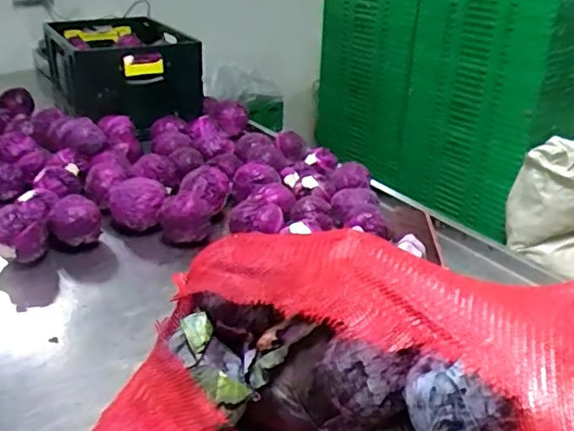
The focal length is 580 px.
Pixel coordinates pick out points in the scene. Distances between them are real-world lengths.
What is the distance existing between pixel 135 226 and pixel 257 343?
23.12 inches

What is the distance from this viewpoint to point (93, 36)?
1773mm

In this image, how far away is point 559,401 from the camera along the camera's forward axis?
1.764ft

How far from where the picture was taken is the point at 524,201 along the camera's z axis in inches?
79.07

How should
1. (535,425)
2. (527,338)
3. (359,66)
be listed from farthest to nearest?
(359,66) > (527,338) > (535,425)

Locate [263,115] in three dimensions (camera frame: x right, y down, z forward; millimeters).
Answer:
(-116, -481, 2812)

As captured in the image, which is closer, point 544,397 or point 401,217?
point 544,397

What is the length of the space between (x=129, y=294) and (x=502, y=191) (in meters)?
1.674

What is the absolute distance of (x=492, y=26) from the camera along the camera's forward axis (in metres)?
2.048

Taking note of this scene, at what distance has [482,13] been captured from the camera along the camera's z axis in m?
2.118

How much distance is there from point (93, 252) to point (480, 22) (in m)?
1.629

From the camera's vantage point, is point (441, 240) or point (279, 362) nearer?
point (279, 362)

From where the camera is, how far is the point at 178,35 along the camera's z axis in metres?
1.715

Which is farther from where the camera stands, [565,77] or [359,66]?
[359,66]

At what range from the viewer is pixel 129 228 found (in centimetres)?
125.3

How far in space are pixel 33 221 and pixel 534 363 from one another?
36.37 inches

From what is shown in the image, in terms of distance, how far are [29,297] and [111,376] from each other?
267 mm

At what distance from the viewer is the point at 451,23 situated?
2218 mm

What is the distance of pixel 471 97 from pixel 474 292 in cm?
175.6

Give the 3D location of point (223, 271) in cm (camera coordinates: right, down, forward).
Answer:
(-8.2, 7.2, 75.5)

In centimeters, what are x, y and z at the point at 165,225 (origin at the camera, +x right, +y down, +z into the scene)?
(-25.5, 2.0, 122.2)

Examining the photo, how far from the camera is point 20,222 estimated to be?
109.3 centimetres

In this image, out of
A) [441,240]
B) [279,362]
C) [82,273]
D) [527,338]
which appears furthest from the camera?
[441,240]
